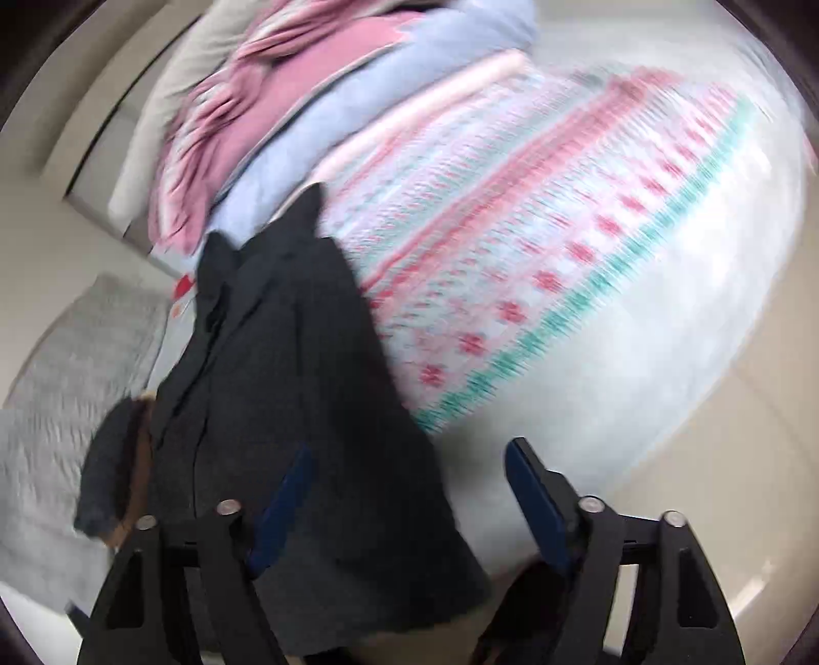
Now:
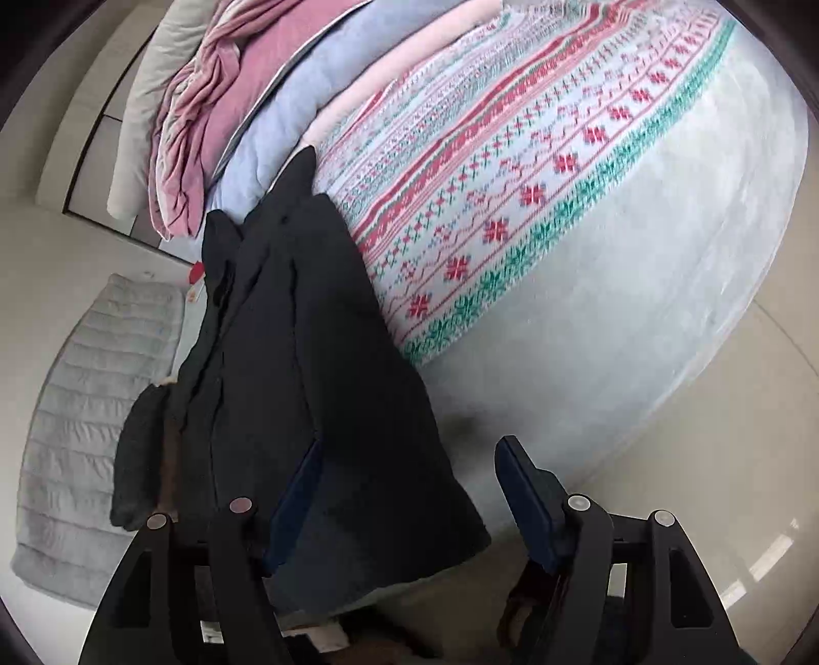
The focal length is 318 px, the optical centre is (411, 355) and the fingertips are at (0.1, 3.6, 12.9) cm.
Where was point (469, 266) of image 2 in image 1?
[481, 343]
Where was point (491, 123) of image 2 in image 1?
[508, 195]
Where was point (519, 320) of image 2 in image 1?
[527, 398]
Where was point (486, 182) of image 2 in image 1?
[501, 259]
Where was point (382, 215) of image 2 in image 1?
[392, 273]
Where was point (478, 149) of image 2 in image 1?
[495, 222]
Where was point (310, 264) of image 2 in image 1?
[316, 311]
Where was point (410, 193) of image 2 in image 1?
[423, 255]
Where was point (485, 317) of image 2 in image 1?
[496, 395]
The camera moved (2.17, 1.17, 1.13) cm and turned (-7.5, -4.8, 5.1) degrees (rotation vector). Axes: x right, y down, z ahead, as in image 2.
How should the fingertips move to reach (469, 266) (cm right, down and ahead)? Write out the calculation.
Match in image 1: (481, 343)
Lens distortion: small
Without the rotation = (481, 343) rotated by (7.5, 4.8, -5.1) degrees = (508, 292)
Disparity in x = 508 - 469 = 39 px
Pixels from centre = 508 - 411 = 97 px
Depth = (focal length * move right - pixels from centre * move ahead) / disparity = (318 * 2.17 - 97 * 1.13) / 39 = (690.06 - 109.61) / 39 = 580.45 / 39 = 14.9 cm
Right of the camera ~ 2.8 cm
Down from the camera ~ -4.3 cm
From the fingertips = (right, down, depth) - fingertips = (2.8, -4.3, 14.9) - (0.1, 3.6, 12.9) = (2.7, -7.9, 2.0) cm
Would closing now pinch that exact spot? no
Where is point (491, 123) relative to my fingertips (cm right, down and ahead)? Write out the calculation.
Match in image 1: (508, 195)
Lens distortion: too large to triangulate
Depth by eye ~ 18.1 cm
Right of the camera ~ 5.9 cm
Down from the camera ~ -17.1 cm
From the fingertips = (right, down, depth) - fingertips = (5.9, -17.1, 18.1) - (0.1, 3.6, 12.9) = (5.8, -20.7, 5.2) cm
Would closing now pinch that exact spot? no
